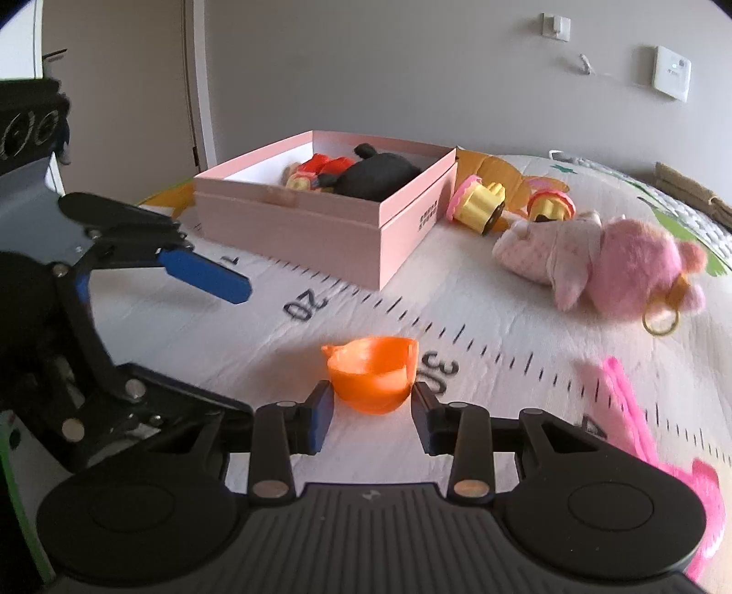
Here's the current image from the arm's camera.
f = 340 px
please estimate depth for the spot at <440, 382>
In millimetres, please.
188mm
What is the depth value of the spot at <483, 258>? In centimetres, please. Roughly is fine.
29cm
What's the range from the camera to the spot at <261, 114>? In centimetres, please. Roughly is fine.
127cm
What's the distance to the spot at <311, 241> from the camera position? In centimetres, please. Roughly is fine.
25cm
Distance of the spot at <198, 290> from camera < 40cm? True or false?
true
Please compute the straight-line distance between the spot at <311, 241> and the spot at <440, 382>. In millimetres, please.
138mm
